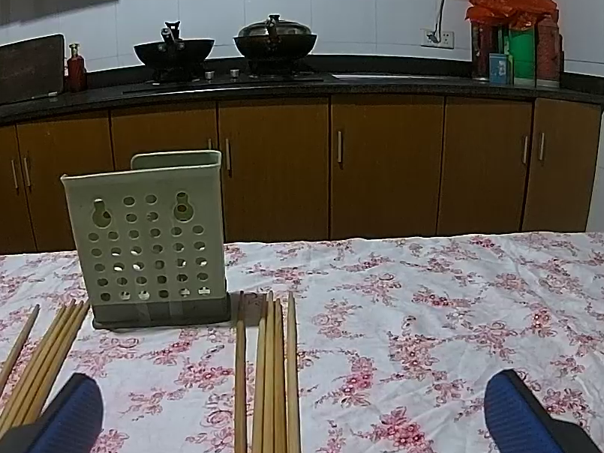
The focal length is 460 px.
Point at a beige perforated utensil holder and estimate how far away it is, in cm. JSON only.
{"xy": [146, 226], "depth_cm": 37.0}
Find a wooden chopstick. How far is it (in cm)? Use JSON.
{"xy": [292, 321], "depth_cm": 40.8}
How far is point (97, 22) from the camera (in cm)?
182.8
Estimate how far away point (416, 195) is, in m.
1.675
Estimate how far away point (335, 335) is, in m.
0.397
